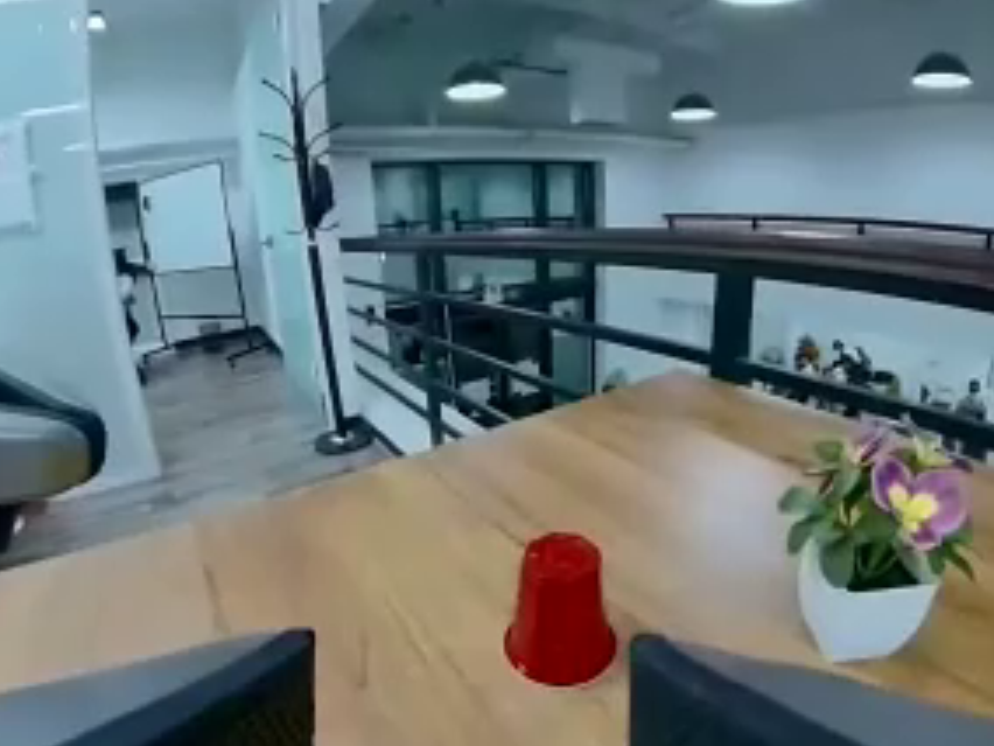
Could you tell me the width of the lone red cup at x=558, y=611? about 54 mm
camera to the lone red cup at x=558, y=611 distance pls about 288 mm
